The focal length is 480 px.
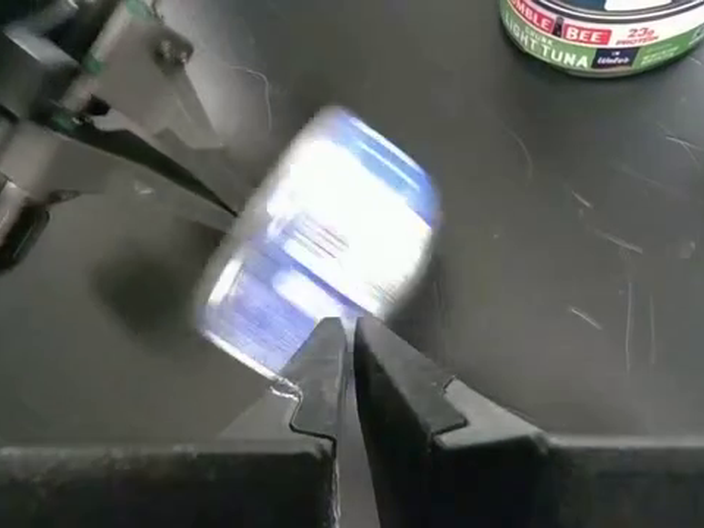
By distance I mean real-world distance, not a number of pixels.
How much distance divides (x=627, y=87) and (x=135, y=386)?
237 mm

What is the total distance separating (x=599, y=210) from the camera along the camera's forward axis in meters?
0.18

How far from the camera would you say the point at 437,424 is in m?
0.06

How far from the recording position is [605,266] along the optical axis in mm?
175

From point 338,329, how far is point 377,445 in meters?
0.02

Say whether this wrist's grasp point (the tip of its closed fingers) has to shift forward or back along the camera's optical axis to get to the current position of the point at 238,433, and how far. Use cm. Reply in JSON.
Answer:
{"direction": "back", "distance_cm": 5.1}

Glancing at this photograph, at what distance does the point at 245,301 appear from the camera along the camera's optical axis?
0.14 meters

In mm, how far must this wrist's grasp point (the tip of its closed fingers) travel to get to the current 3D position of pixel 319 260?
38

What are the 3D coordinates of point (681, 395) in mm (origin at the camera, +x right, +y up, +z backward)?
(103, -41, -159)

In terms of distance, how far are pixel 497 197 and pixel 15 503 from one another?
0.602 feet

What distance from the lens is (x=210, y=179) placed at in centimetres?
16.4

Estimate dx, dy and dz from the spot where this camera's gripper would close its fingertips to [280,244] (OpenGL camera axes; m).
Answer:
(-0.023, 0.024, -0.030)

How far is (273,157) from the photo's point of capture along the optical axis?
222mm

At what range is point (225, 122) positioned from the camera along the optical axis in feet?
0.78

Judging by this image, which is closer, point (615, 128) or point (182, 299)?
point (615, 128)

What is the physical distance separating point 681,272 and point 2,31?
0.739 ft

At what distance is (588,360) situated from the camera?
0.17 m

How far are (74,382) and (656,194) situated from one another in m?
0.25

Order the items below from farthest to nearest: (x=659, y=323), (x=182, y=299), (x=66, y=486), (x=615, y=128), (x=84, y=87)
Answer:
(x=182, y=299) > (x=615, y=128) > (x=659, y=323) > (x=84, y=87) > (x=66, y=486)

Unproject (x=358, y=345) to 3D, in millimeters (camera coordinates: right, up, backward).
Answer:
(1, -16, -96)

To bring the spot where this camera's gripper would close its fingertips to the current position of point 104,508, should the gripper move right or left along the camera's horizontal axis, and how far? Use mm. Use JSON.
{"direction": "left", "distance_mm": 20}

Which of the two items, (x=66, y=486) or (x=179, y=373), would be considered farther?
(x=179, y=373)

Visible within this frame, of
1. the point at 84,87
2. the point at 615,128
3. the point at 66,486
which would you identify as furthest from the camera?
the point at 615,128

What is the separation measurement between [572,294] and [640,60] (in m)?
0.09

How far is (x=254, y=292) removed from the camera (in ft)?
0.45

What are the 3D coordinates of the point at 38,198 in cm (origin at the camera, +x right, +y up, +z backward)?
(-10.1, 2.1, -14.5)

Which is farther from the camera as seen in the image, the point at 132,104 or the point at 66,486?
the point at 132,104
